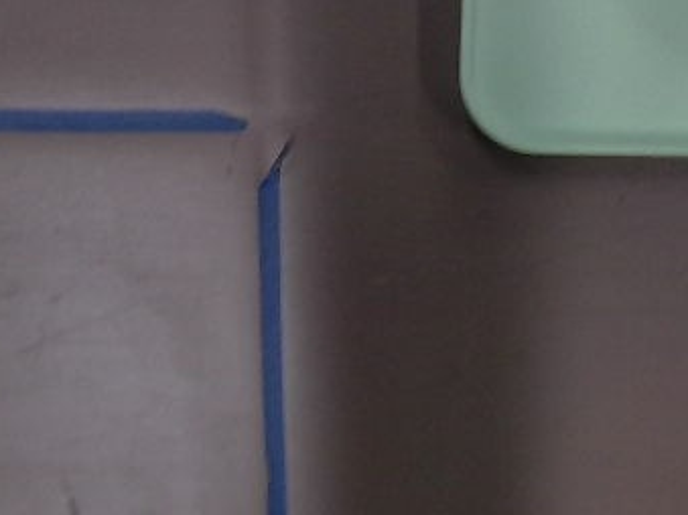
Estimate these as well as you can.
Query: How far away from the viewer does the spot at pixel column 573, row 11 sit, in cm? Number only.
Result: 42.0
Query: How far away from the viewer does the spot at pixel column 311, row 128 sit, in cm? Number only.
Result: 43.1
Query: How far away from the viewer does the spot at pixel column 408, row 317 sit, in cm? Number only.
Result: 45.1
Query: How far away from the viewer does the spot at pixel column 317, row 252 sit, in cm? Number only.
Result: 44.4
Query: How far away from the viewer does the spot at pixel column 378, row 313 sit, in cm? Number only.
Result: 45.1
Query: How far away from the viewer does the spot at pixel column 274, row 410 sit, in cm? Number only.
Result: 46.1
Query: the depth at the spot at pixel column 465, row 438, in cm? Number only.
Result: 46.5
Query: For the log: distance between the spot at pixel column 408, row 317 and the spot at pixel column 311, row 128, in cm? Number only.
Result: 10.0
